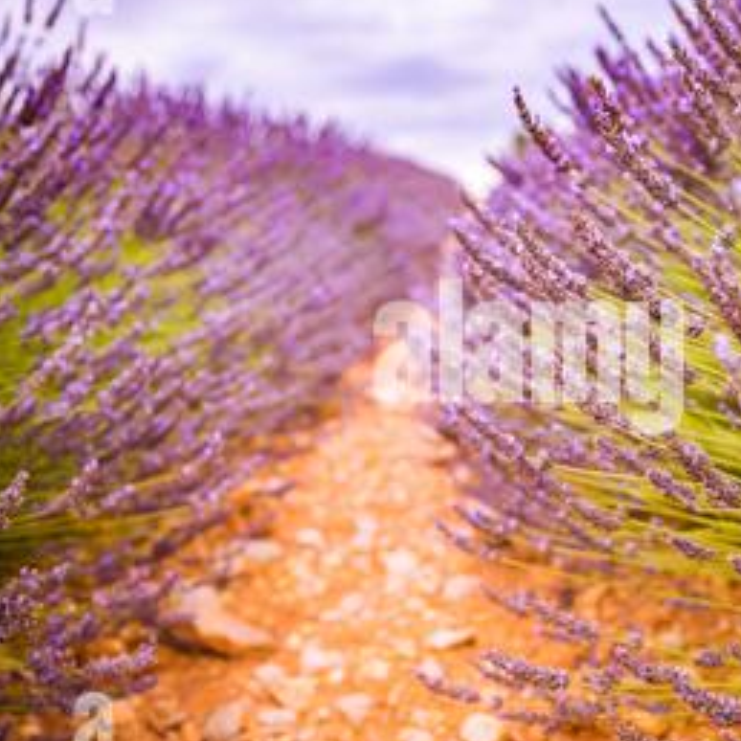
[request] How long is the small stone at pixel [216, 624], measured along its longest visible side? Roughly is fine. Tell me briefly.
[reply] 4 inches.
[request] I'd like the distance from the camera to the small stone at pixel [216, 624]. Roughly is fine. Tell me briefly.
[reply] 47 inches or so.
